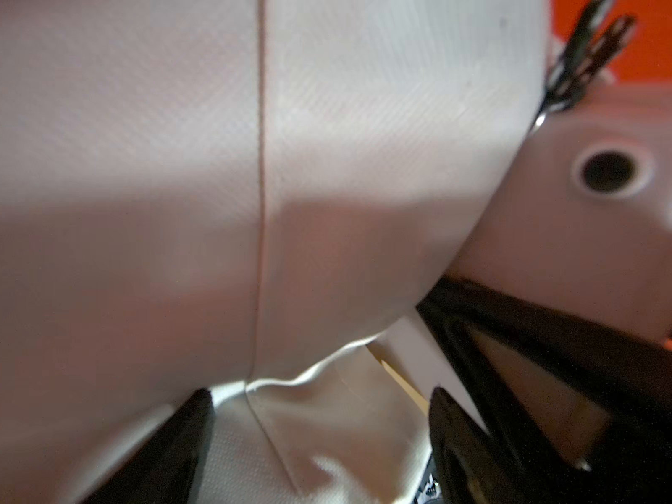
* **deeper object, the spot at pixel x=321, y=44 vs the spot at pixel x=550, y=349:** the spot at pixel x=550, y=349
* **the spot at pixel x=631, y=218 distance from lens:** 6.9 centimetres
* **3D dist the spot at pixel x=595, y=86 to the spot at pixel x=550, y=349:** 6.2 centimetres
* **larger camera distance the spot at pixel x=386, y=78 or the spot at pixel x=580, y=462:** the spot at pixel x=580, y=462
* **the spot at pixel x=585, y=313 z-depth:** 7.8 centimetres
* **d(the spot at pixel x=631, y=218, the spot at pixel x=321, y=44):** 7.7 centimetres
